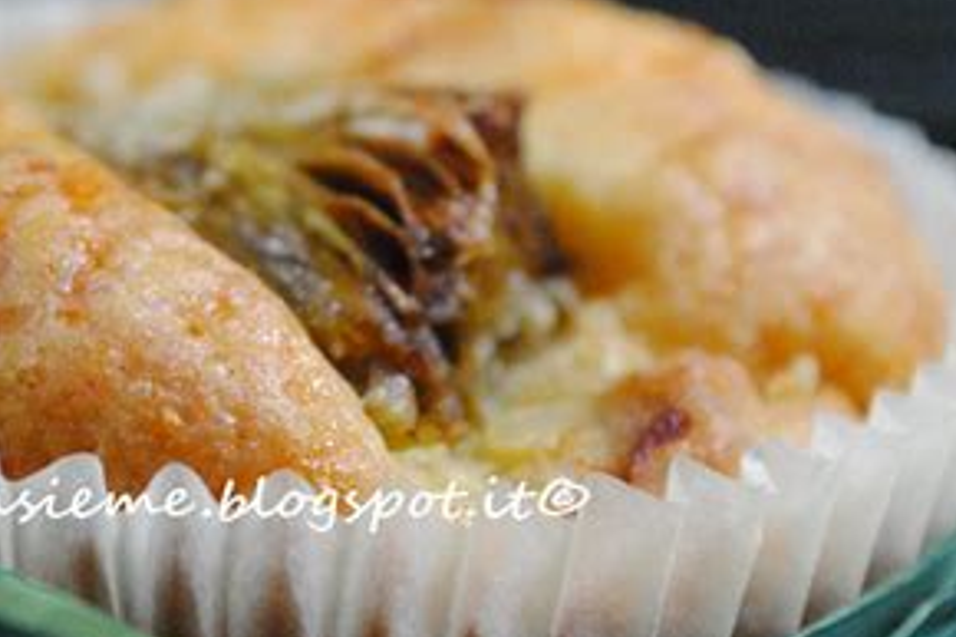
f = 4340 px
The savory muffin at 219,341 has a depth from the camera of 19.1 cm.
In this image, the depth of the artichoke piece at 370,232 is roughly 20.4 cm.
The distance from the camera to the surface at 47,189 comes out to 19.6 cm.
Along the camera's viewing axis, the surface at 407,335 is 20.2 cm out.
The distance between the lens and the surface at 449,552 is 18.6 cm.
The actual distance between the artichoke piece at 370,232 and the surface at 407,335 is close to 0.5 cm.
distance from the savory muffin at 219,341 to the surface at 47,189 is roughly 1.2 cm
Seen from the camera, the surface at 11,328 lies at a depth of 19.1 cm.
